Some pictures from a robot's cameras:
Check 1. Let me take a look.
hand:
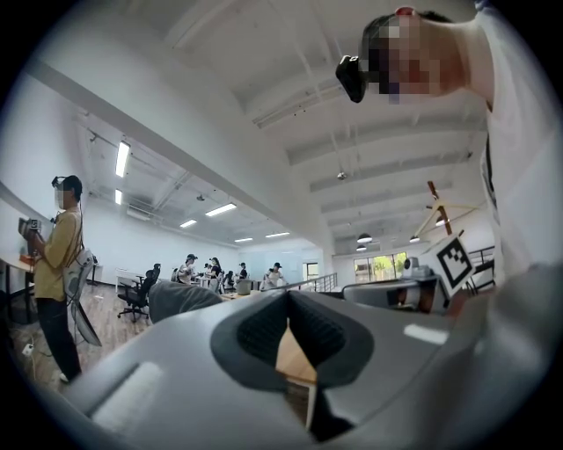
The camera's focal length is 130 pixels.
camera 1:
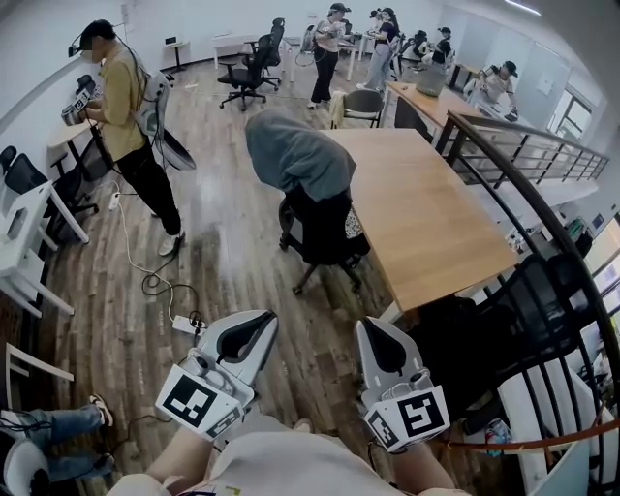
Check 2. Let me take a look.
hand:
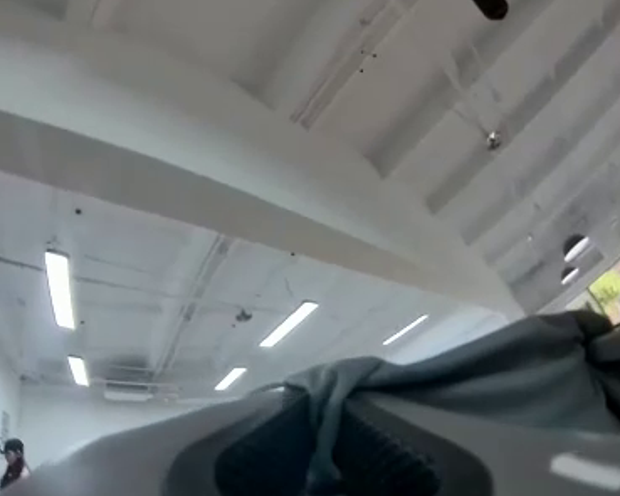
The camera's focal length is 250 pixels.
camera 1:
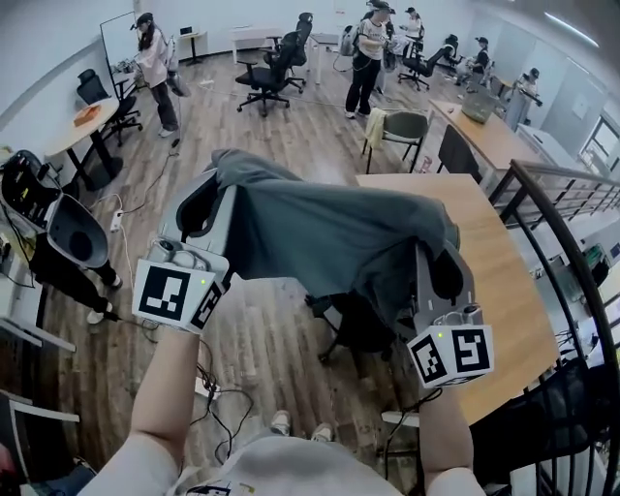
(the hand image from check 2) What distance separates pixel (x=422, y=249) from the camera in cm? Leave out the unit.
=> 212
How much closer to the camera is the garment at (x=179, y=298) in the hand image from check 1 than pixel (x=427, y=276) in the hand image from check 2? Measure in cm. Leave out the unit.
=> 154
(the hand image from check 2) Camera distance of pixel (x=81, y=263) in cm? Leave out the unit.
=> 242
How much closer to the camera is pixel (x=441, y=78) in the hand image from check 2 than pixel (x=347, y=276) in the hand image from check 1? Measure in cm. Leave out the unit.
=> 350
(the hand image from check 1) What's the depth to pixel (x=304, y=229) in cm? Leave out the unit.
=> 357
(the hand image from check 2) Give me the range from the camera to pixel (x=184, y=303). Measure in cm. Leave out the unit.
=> 349
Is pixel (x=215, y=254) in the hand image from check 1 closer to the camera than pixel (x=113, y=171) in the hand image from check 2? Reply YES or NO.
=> NO.
